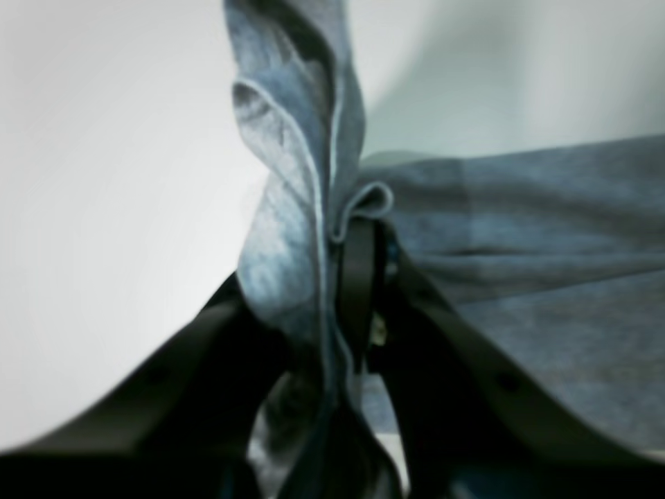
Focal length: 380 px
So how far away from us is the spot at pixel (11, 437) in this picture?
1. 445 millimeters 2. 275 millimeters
2
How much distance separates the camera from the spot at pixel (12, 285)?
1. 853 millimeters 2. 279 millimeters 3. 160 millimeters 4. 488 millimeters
2
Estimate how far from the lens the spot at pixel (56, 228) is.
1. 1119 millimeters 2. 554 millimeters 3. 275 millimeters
3
